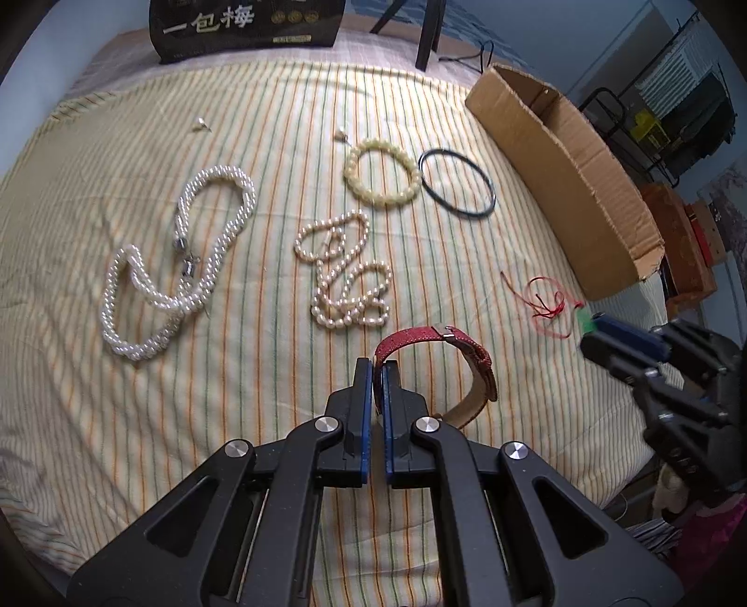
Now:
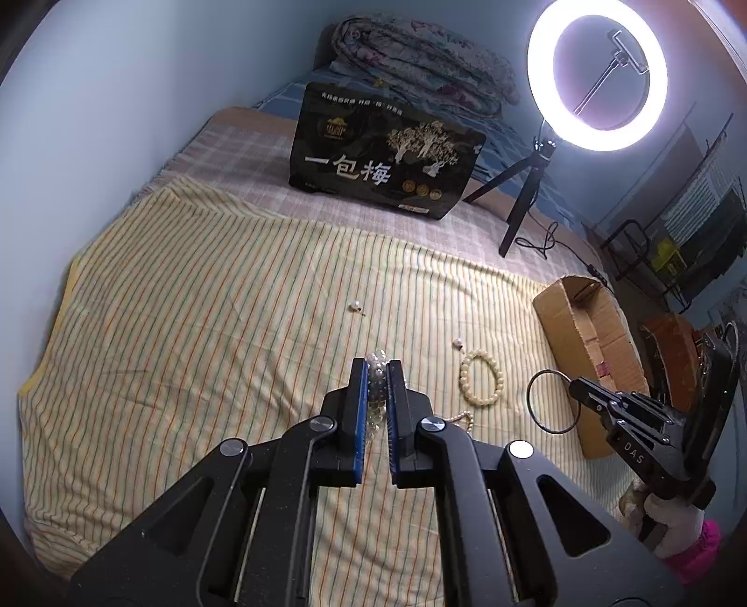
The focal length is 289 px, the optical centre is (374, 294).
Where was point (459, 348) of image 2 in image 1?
[343, 140]
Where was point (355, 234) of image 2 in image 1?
[215, 71]
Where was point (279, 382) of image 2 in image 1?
[106, 225]
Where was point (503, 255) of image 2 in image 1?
[421, 68]
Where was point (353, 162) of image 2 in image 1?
[210, 15]
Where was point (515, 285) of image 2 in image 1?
[435, 87]
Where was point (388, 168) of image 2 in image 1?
[249, 8]
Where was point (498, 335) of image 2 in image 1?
[410, 129]
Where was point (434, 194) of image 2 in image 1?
[310, 17]
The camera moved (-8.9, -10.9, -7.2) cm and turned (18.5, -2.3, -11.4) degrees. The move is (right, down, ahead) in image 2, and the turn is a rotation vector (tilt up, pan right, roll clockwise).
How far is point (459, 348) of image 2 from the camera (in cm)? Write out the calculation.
Match in image 1: (343, 140)
Lens distortion: too large to triangulate
Estimated depth: about 29.8 cm
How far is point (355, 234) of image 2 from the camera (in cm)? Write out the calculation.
Match in image 1: (215, 71)
Lens distortion: too large to triangulate
Estimated depth: about 33.7 cm
